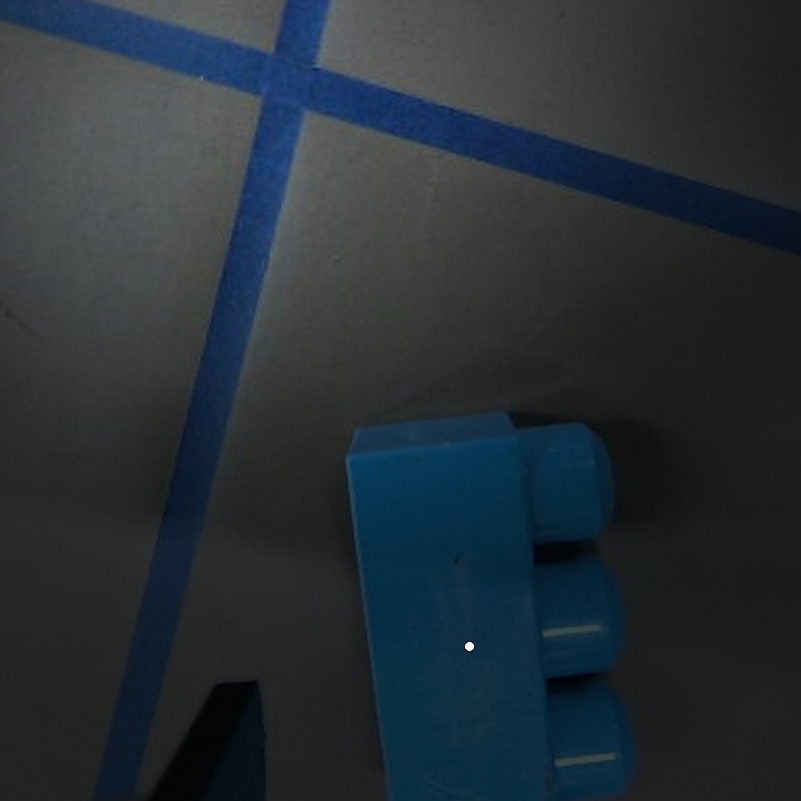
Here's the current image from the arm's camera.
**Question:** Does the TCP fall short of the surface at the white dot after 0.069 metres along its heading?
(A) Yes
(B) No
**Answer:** (B)

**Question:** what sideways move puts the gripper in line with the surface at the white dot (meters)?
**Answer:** 0.014 metres left.

